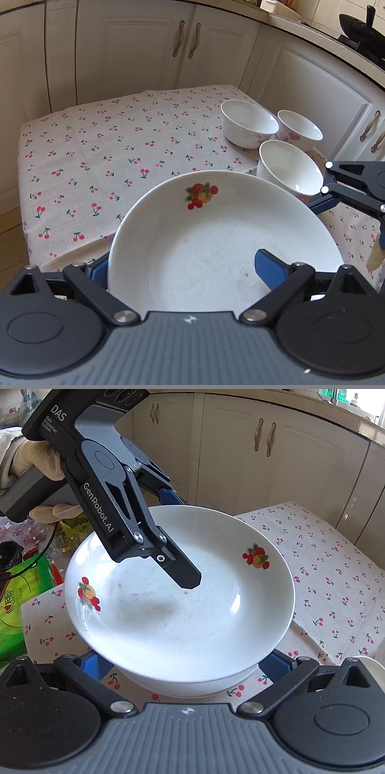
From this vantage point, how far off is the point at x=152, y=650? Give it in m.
0.122 m
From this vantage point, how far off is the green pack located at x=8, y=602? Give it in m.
0.481 m
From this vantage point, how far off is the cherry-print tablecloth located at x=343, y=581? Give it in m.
0.307 m
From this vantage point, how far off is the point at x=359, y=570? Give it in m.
0.332 m
